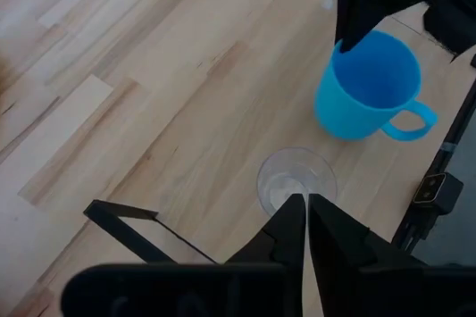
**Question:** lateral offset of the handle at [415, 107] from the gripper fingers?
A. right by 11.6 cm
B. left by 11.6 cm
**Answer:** A.

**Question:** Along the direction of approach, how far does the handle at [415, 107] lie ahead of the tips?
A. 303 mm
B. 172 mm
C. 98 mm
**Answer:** B.

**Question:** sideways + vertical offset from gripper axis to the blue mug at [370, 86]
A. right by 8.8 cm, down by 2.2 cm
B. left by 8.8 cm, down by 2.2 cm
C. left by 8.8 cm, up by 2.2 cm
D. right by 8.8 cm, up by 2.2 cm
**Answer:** D.

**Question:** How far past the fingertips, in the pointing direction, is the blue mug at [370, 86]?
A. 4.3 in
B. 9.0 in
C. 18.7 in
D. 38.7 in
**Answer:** B.

